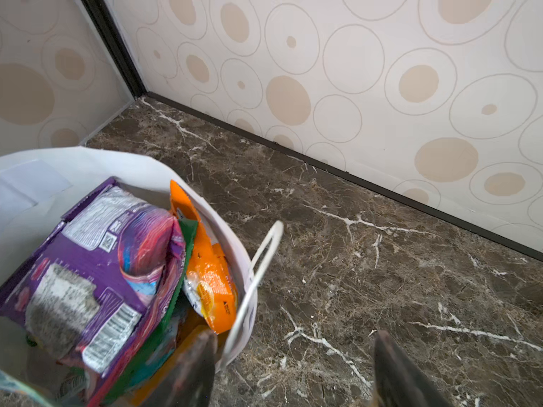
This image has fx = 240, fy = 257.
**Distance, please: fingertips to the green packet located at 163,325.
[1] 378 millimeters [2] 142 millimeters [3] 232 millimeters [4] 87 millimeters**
2

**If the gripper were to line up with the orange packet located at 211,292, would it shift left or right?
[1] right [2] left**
2

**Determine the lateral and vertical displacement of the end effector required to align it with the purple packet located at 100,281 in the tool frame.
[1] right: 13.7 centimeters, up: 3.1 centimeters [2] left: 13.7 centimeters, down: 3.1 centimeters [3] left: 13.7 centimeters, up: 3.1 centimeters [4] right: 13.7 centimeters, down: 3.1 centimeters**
2

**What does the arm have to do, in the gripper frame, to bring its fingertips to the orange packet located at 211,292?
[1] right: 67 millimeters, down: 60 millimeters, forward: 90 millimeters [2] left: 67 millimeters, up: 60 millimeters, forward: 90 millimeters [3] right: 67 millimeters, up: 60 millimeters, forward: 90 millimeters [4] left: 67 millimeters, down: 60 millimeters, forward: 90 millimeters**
4

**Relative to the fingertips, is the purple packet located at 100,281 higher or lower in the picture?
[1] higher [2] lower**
1

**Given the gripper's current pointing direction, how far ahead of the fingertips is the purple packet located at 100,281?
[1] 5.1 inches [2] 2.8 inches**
2

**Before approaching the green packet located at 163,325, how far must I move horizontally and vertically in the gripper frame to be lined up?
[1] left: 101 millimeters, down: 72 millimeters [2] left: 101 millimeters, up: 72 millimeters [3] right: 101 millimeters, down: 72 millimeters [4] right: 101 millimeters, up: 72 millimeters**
1

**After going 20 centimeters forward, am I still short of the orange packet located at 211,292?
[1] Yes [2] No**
2

